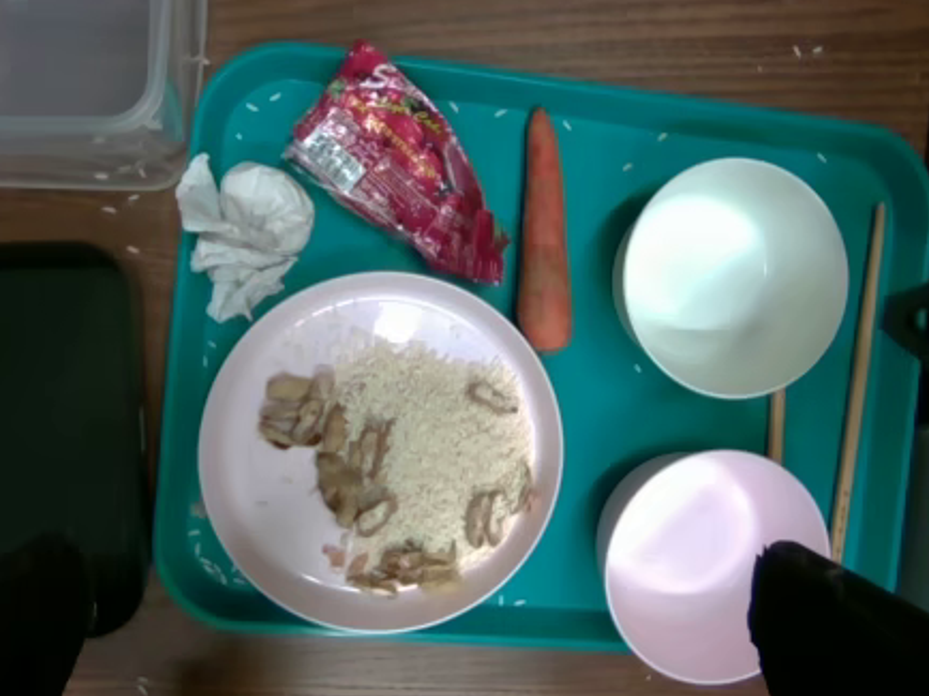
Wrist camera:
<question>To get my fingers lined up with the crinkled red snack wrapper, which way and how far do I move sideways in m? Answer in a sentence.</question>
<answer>Compared with the fingertips, the crinkled red snack wrapper sits off to the side by 0.024 metres left.</answer>
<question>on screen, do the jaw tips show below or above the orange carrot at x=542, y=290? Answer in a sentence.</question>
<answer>The jaw tips appear below the orange carrot at x=542, y=290 in the shot.</answer>
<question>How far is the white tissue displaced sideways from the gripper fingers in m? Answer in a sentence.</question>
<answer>Laterally, the white tissue lies away from the gripper tips by 0.084 metres left.</answer>
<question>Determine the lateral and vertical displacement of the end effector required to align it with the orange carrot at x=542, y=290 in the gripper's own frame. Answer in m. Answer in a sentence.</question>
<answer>The sideways and vertical offset from the gripper's axis to the orange carrot at x=542, y=290 is 0.061 metres right and 0.069 metres down.</answer>
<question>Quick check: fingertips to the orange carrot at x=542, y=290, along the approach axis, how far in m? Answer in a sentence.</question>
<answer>Measured along the approach axis, the fingertips are short of the orange carrot by 0.257 metres.</answer>
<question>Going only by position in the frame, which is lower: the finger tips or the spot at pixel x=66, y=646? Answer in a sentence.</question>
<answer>The spot at pixel x=66, y=646 is lower in the frame.</answer>
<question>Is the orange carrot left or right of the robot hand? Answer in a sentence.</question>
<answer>In the photo, the orange carrot is found to the right of the gripper.</answer>
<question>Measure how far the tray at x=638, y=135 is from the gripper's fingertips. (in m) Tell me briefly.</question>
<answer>Distance from the fingertips to the tray: 0.344 metres.</answer>
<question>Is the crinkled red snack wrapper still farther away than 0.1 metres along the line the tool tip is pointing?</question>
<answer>yes</answer>
